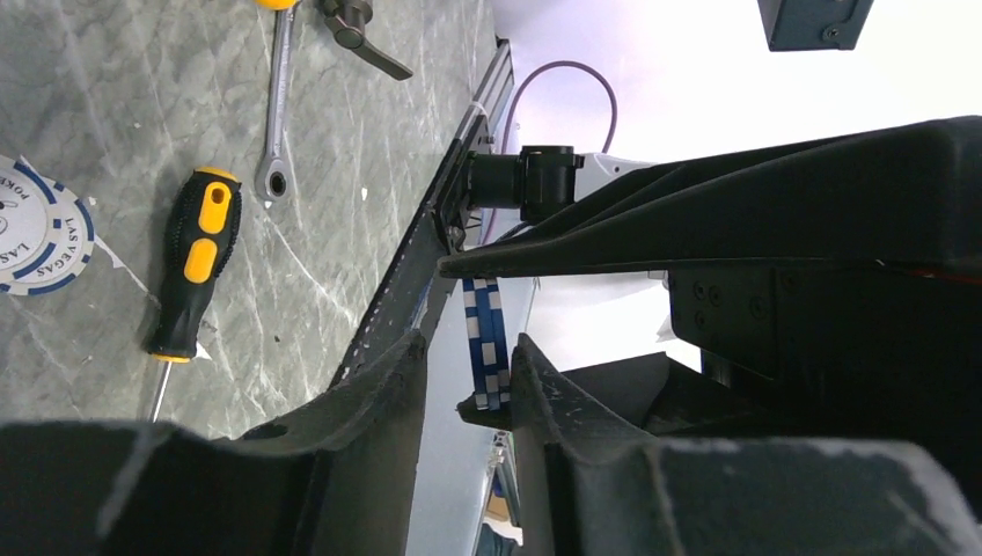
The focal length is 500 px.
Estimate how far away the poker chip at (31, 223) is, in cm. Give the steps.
Actual span ~ 3.3 cm
Endpoints: (31, 169), (31, 273)
Span in pixels = 273 - 169 = 104 px
Depth = focal length * actual span / span in pixels = 500 * 3.3 / 104 = 15.9 cm
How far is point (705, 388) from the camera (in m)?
0.148
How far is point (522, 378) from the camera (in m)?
0.107
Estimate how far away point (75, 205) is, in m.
0.176
